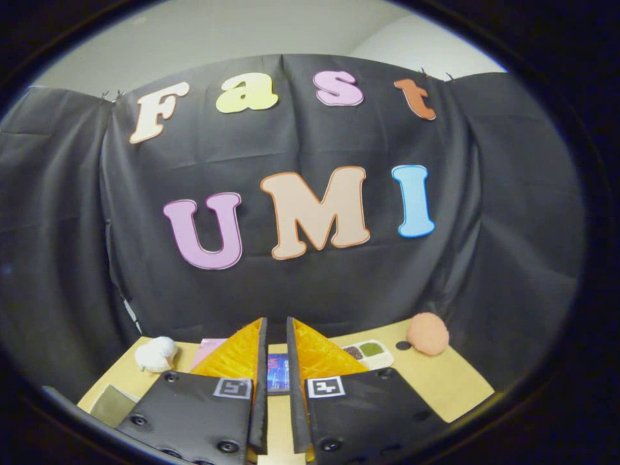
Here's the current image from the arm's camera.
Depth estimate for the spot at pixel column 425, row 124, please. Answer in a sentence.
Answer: The z-distance from the camera to the spot at pixel column 425, row 124 is 0.724 m.
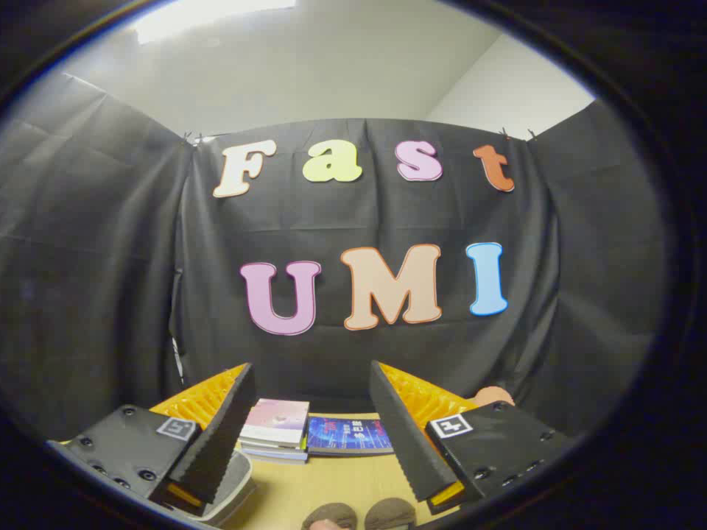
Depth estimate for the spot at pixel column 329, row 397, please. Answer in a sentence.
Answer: The z-distance from the camera to the spot at pixel column 329, row 397 is 0.810 m.
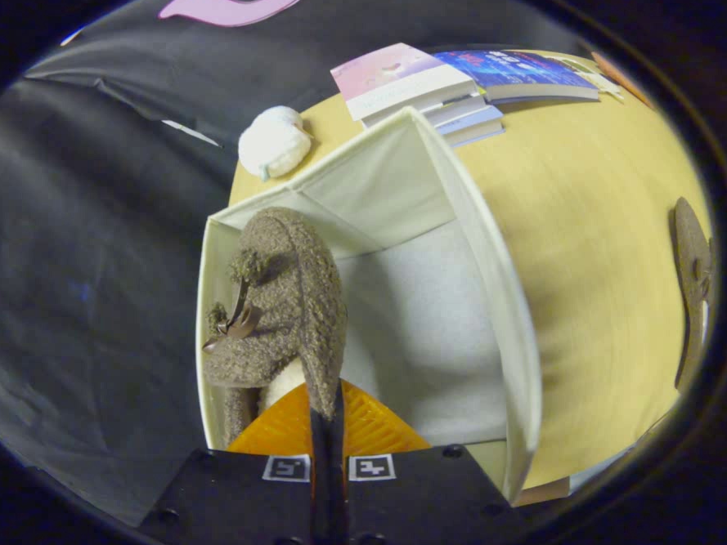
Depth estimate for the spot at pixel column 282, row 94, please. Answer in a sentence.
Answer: The z-distance from the camera to the spot at pixel column 282, row 94 is 0.556 m.
